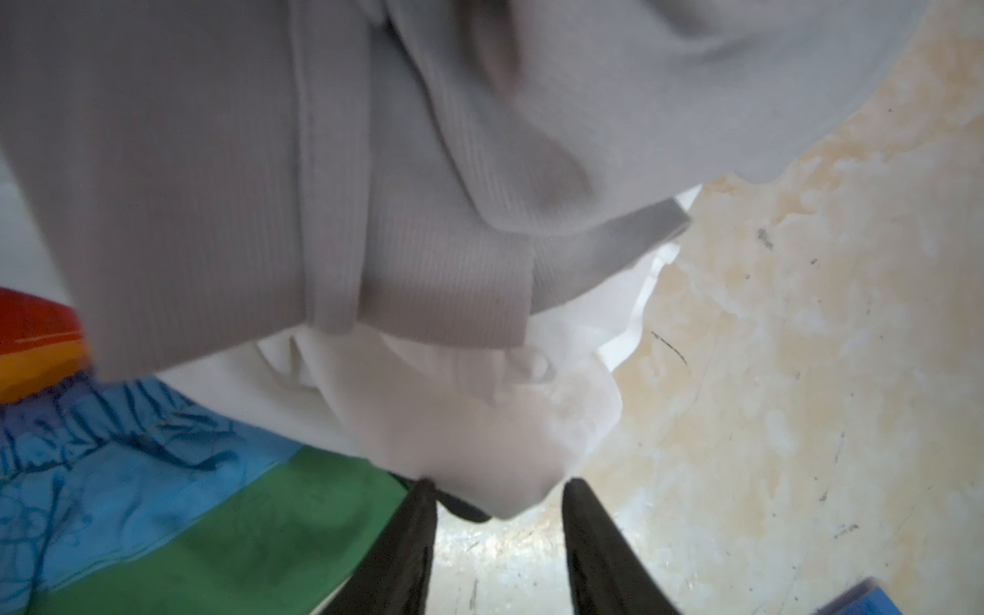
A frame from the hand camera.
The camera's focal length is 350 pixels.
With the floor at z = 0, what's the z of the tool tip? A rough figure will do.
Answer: The tool tip's height over the floor is 56 millimeters.
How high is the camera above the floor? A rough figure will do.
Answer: The camera is 149 millimeters above the floor.
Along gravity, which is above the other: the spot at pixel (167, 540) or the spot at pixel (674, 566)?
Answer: The one that's higher is the spot at pixel (167, 540).
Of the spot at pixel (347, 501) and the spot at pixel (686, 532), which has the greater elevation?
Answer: Of the spot at pixel (347, 501) and the spot at pixel (686, 532), the spot at pixel (347, 501) is higher.
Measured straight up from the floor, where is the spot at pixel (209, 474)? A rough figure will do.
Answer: Measured up from the floor, the spot at pixel (209, 474) is at 23 millimeters.
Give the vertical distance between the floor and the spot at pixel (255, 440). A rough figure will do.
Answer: Measured up from the floor, the spot at pixel (255, 440) is at 23 millimeters.
